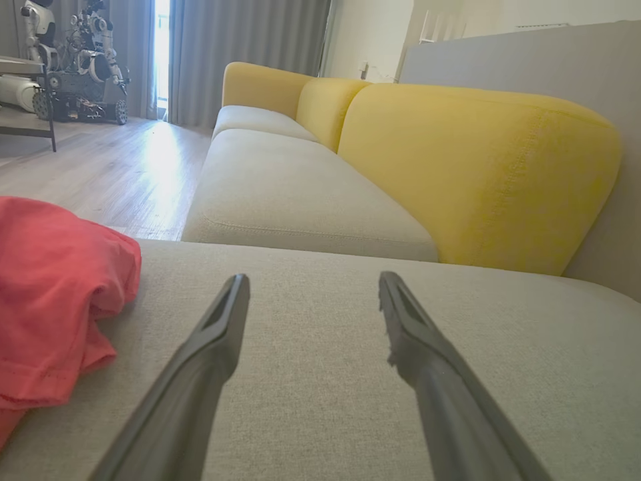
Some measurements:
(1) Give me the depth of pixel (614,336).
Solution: 16.7 inches
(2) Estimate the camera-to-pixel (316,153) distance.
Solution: 51.7 inches
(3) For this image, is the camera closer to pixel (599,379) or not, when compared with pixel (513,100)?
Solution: Yes
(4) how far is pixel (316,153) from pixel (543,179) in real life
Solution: 32.6 inches
